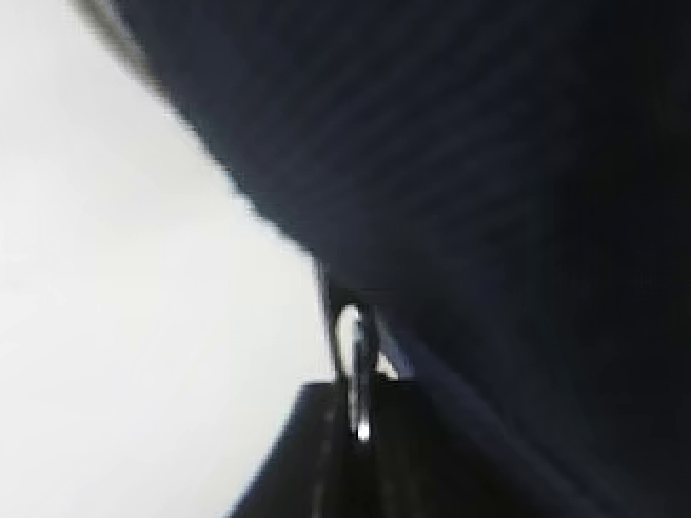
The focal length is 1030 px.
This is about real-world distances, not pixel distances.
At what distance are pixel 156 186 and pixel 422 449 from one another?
20.4 centimetres

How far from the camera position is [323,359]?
237 millimetres

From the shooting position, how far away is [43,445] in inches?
9.61

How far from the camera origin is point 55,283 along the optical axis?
0.276 metres

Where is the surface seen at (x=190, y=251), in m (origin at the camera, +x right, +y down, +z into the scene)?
(-0.040, -0.002, 0.270)

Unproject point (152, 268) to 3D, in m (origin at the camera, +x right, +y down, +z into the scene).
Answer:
(-0.050, 0.002, 0.270)

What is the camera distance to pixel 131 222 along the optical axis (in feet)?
0.929

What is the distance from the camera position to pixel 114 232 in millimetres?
282

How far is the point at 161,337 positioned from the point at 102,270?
0.105 ft

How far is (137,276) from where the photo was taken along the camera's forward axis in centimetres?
27.0

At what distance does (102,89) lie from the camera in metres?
0.324

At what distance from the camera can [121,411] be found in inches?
9.61

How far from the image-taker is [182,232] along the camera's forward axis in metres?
0.275

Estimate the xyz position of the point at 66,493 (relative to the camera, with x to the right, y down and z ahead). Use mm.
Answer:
(-62, 52, 234)
